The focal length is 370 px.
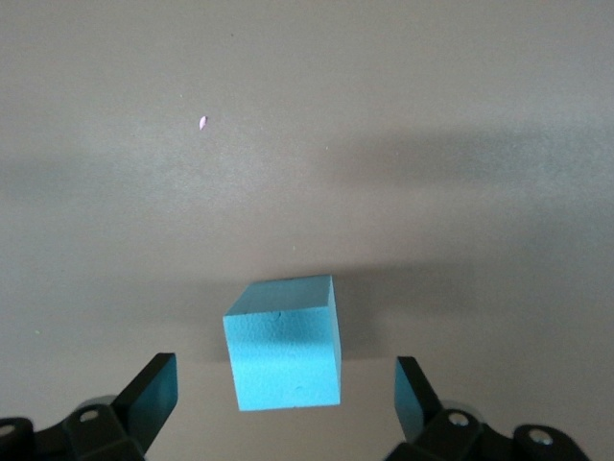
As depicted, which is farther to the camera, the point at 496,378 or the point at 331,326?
the point at 496,378

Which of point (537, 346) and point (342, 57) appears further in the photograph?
point (537, 346)

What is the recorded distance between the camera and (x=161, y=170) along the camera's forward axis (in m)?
0.26

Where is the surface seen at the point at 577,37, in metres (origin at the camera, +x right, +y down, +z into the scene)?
(0.159, -0.117, 0.220)

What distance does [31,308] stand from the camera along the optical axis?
0.930 ft

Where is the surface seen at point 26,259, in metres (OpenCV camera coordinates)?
(-0.212, 0.019, 0.276)

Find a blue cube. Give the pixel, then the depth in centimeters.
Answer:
(285, 343), 20.7 centimeters

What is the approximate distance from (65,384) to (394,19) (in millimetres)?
358

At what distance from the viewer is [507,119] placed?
0.23m

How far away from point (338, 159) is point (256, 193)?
59 mm

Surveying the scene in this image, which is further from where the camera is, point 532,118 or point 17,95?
point 17,95

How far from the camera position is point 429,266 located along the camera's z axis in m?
0.25

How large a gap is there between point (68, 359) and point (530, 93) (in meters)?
0.38

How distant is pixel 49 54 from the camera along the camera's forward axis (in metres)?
0.25

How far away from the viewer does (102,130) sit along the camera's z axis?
0.25 metres

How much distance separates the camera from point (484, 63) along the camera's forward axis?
0.23m

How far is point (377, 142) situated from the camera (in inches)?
9.47

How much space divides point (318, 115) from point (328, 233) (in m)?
0.08
